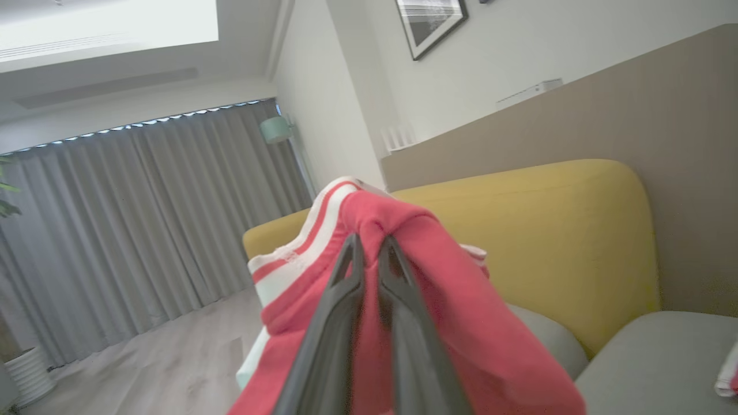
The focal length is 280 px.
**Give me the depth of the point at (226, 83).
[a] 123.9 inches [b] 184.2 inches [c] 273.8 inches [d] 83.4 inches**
a

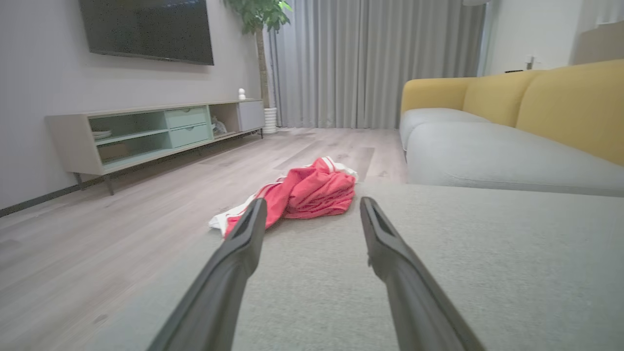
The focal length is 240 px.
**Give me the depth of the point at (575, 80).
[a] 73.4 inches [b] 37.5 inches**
b

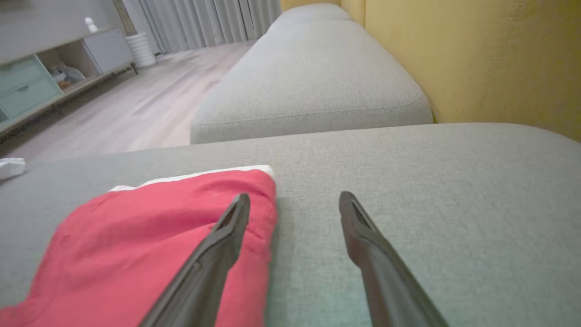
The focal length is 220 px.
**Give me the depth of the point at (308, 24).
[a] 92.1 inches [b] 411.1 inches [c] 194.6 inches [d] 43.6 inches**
d

